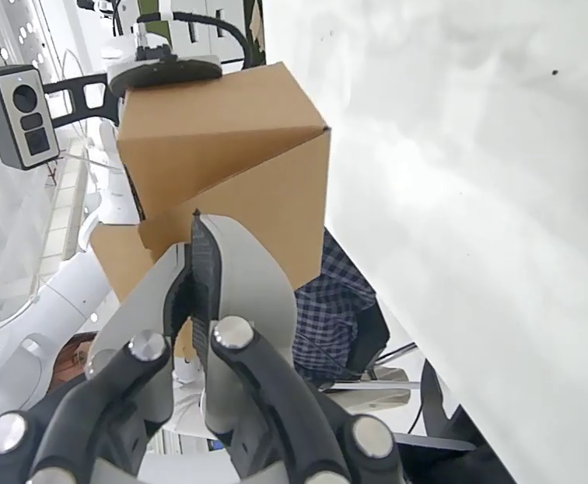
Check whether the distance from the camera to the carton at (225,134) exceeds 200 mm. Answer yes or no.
No
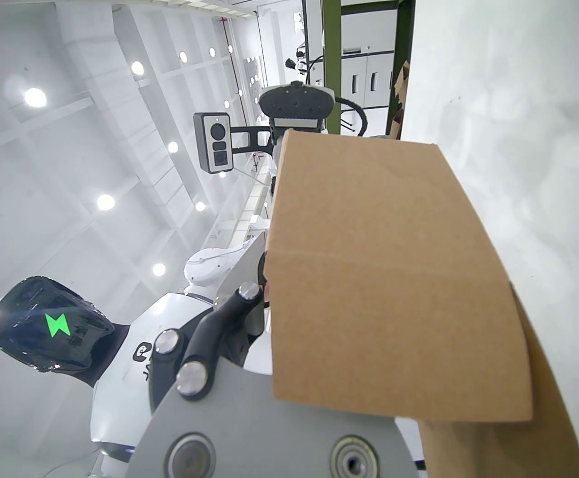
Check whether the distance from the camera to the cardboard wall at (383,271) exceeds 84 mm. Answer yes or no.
No
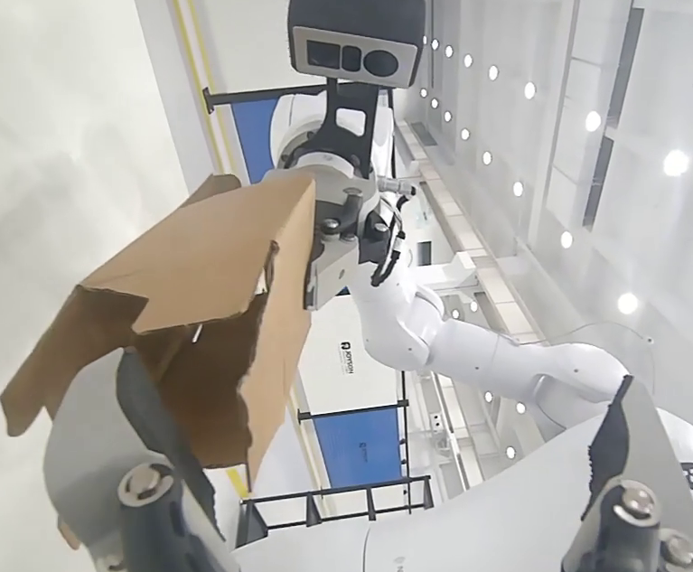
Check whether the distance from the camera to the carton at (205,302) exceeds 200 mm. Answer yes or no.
No
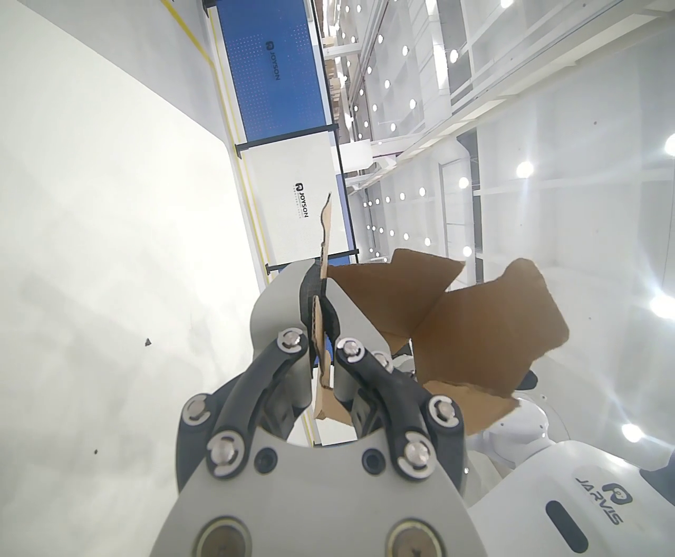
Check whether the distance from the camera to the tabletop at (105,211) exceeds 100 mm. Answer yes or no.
Yes
